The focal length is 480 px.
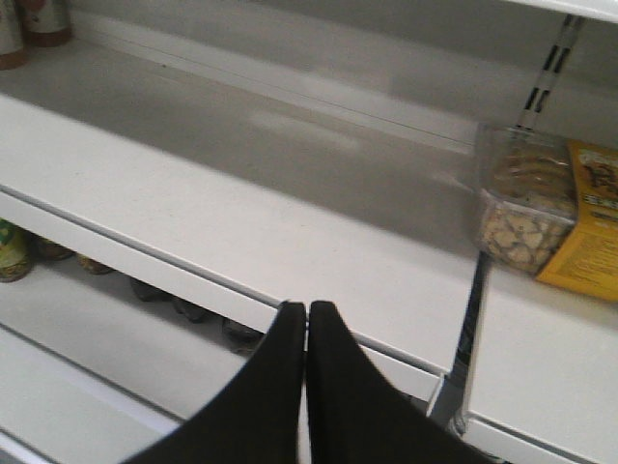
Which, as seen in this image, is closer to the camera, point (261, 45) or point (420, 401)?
point (420, 401)

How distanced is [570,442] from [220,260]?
12.20 inches

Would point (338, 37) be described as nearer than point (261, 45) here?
Yes

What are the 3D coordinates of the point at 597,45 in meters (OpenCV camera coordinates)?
(0.299, -0.179, 0.504)

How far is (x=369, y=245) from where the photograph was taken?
48.2 centimetres

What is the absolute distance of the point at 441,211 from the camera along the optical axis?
538mm

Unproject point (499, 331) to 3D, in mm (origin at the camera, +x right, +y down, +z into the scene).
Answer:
(161, 97, 411)

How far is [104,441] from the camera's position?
0.616 meters

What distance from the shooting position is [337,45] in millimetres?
625

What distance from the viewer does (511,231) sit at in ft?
1.439

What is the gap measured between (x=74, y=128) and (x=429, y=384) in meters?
0.509

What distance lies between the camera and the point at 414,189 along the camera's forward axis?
56.5cm

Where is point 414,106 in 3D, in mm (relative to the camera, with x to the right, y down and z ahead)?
(136, -144, 628)

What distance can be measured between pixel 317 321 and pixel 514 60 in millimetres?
538

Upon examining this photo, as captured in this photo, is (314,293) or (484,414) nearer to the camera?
(484,414)

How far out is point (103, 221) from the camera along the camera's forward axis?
47.1cm

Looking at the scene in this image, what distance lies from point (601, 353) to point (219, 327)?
519 mm

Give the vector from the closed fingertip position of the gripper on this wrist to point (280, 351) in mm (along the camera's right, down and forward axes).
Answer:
(-6, -5, -30)

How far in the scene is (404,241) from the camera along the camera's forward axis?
0.491 meters

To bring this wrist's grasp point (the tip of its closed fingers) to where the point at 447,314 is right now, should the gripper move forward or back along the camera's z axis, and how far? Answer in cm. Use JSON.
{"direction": "forward", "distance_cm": 30.0}

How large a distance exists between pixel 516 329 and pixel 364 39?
0.389 metres

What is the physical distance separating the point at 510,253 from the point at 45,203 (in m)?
0.460

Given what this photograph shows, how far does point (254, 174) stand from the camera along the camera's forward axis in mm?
559

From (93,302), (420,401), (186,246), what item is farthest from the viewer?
(93,302)

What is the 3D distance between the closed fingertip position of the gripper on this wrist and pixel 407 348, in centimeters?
28.8

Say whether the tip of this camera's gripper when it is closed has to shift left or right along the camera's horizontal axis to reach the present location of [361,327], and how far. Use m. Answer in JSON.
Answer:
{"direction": "right", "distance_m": 0.043}

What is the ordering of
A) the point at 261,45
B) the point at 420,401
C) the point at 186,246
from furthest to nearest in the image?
1. the point at 261,45
2. the point at 186,246
3. the point at 420,401
